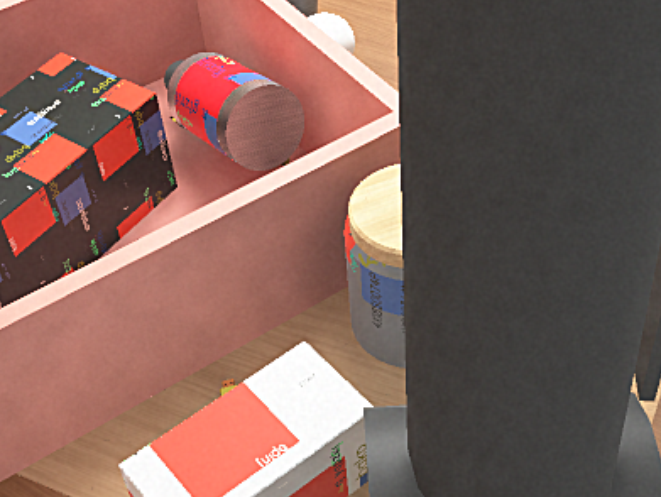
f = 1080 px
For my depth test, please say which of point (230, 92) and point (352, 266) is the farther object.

Point (230, 92), by depth.

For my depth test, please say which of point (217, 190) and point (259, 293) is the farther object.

Point (217, 190), by depth.

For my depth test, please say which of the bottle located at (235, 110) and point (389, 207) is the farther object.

The bottle located at (235, 110), by depth.

